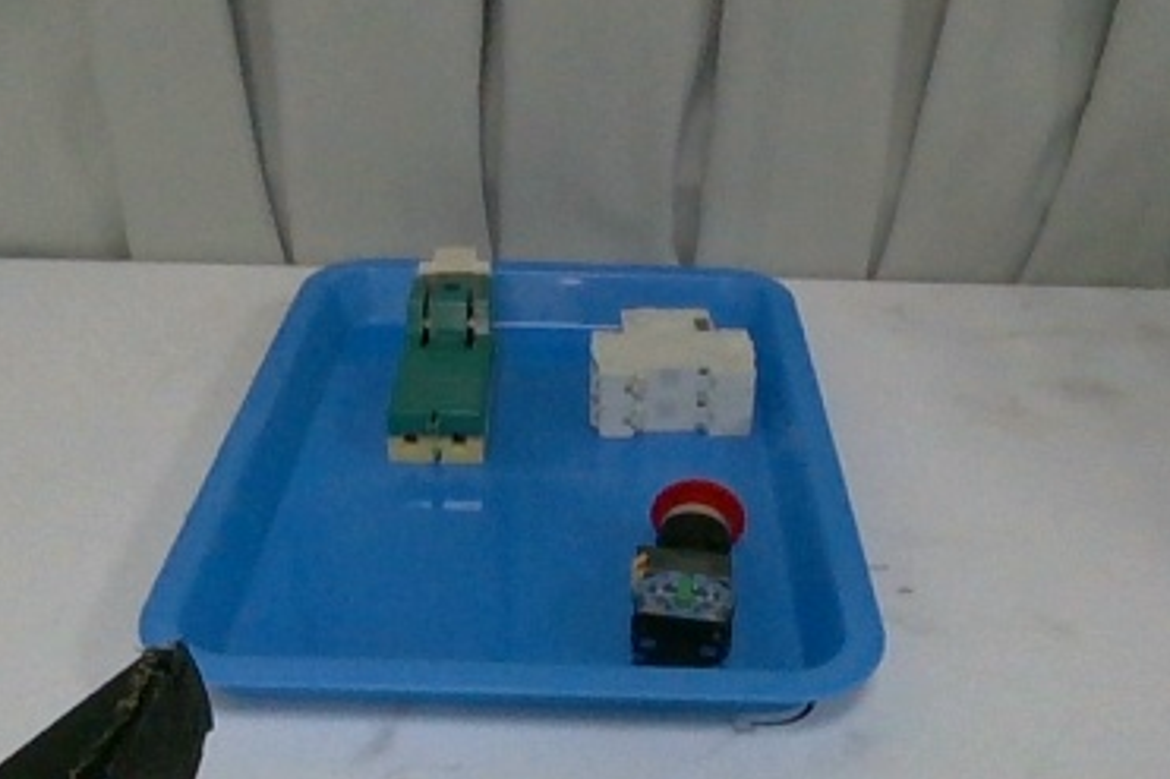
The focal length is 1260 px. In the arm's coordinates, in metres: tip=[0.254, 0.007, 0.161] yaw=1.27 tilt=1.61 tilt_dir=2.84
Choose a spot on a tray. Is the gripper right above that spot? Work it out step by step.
Tray: at (361, 566)
Spot straight below the gripper: below the picture
Gap right in the picture ≈ -0.093 m
Gap up in the picture ≈ 0.346 m
Picture right, in the arm's axes = (cos(yaw), sin(yaw)) = (cos(1.27), sin(1.27)) = (0.296, 0.955)
Picture up, in the arm's axes = (-sin(yaw), cos(yaw)) = (-0.955, 0.296)
Move = gap right × picture right + gap up × picture up = -0.093 × (0.296, 0.955) + 0.346 × (-0.955, 0.296) = (-0.358, 0.014) m
Target = tip + move = (0.254, 0.007) + (-0.358, 0.014) = (-0.104, 0.021) m
Distance to move = √((-0.358)² + 0.014²) = 0.358 m
Lined up (within 0.02 m)? 0.358 ≥ 0.02, so no
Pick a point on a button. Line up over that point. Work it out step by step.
Button: at (685, 566)
Spot straight below the gripper: below the picture
Gap right in the picture ≈ 0.036 m
Gap up in the picture ≈ 0.306 m
Picture right, in the arm's axes = (cos(yaw), sin(yaw)) = (cos(1.27), sin(1.27)) = (0.296, 0.955)
Picture up, in the arm's axes = (-sin(yaw), cos(yaw)) = (-0.955, 0.296)
Move = gap right × picture right + gap up × picture up = 0.036 × (0.296, 0.955) + 0.306 × (-0.955, 0.296) = (-0.282, 0.125) m
Target = tip + move = (0.254, 0.007) + (-0.282, 0.125) = (-0.028, 0.132) m
Distance to move = √((-0.282)² + 0.125²) = 0.308 m
Lined up already (within 0.02 m)? 0.308 ≥ 0.02, so no
